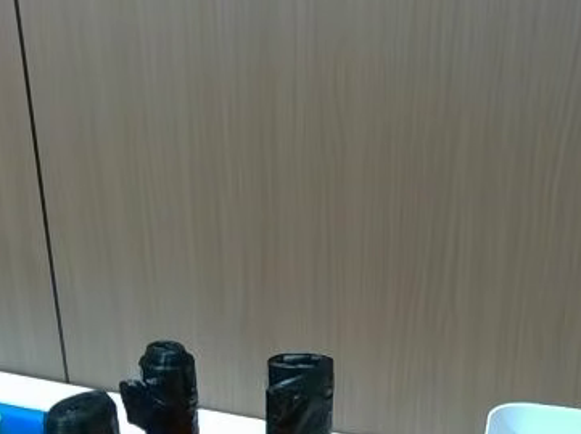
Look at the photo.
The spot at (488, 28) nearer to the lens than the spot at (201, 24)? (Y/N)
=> Y
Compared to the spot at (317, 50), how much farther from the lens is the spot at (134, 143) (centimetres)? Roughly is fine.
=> 9
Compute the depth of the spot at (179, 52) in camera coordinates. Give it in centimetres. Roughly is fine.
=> 61
